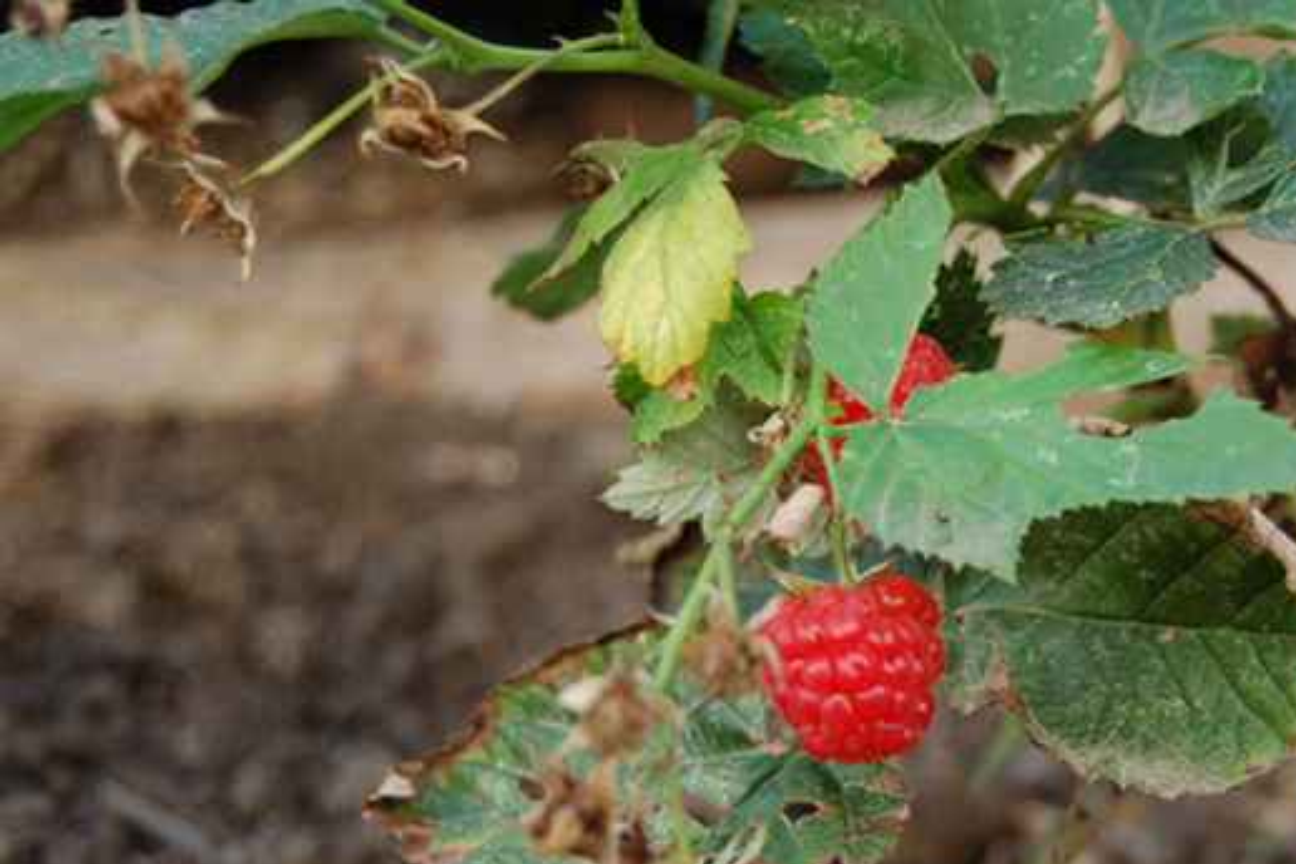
**Grasp planning: width of the yellow leaf at 674,275?**
1.2 cm

**Roughly how far is the green leaf at 1051,460 from the yellow leaf at 674,275 in the actual scene?**
4.6 cm

